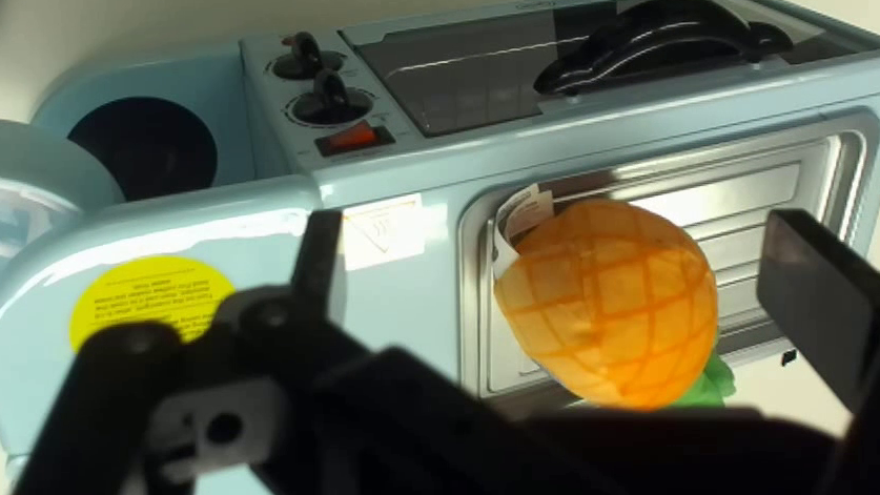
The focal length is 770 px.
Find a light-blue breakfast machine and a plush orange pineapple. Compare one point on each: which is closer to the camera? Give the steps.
Light-blue breakfast machine: at (671, 95), depth ≈ 34.1 cm
Plush orange pineapple: at (605, 289), depth ≈ 30.5 cm
Compare the depths: 30.5 < 34.1
Closer: plush orange pineapple
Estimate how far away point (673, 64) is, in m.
0.37
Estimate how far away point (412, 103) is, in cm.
36.0
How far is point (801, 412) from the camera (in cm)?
83.4
